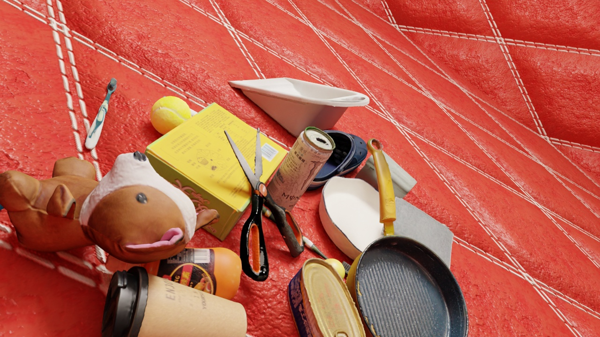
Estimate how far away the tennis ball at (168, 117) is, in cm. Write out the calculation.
Edge pixels: (151, 123), (186, 102)
True size across the view ≈ 6.7 cm
Size in the image = sqrt((186 - 151)^2 + (123 - 102)^2) = 41 px
Focal length ≈ 430 px
Depth = focal length * true size / size in the image = 430 * 6.7 / 41 = 70.3 cm
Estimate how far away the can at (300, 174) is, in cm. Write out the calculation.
Edge pixels: (324, 132), (275, 202)
True size across the view ≈ 14.0 cm
Size in the image = sqrt((324 - 275)^2 + (202 - 132)^2) = 85 px
Depth = focal length * true size / size in the image = 430 * 14.0 / 85 = 70.8 cm
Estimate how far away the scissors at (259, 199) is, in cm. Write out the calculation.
Edge pixels: (227, 132), (246, 274)
True size across the view ≈ 20.0 cm
Size in the image = sqrt((246 - 227)^2 + (274 - 132)^2) = 143 px
Depth = focal length * true size / size in the image = 430 * 20.0 / 143 = 60.1 cm
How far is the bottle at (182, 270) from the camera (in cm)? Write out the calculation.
Edge pixels: (108, 255), (238, 287)
True size across the view ≈ 15.6 cm
Size in the image = sqrt((238 - 108)^2 + (287 - 255)^2) = 134 px
Depth = focal length * true size / size in the image = 430 * 15.6 / 134 = 50.1 cm
